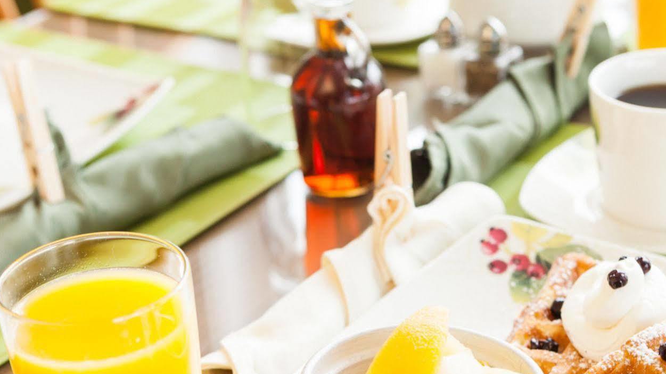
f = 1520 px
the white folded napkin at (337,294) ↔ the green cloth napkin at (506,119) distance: 0.185 m.
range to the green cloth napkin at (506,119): 0.791 m.
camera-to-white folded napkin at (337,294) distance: 0.653 m.
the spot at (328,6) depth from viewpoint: 0.725 m.
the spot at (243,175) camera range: 0.794 m.
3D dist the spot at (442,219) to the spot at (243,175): 0.145 m.
